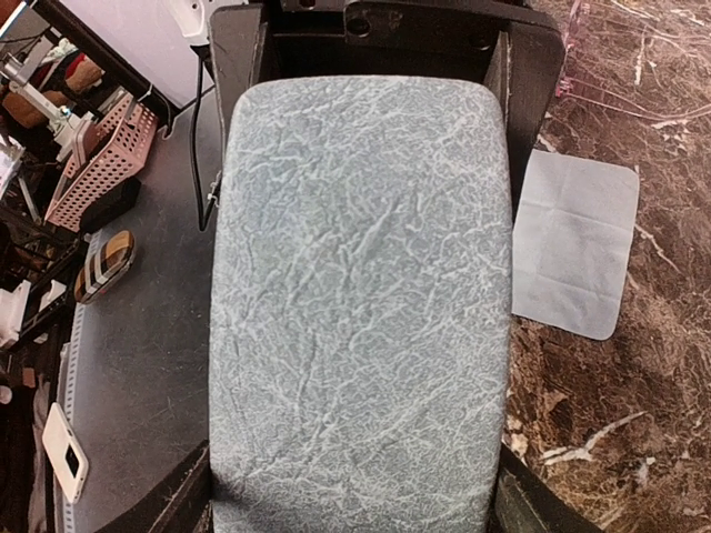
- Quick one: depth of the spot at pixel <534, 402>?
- Depth: 8.2 inches.
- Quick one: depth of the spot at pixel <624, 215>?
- Depth: 8.7 inches.
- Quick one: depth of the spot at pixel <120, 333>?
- Depth: 17.3 inches.
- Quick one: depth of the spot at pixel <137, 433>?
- Depth: 13.8 inches.
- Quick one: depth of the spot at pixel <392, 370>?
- Depth: 2.8 inches.
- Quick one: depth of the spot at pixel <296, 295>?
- Depth: 2.9 inches.
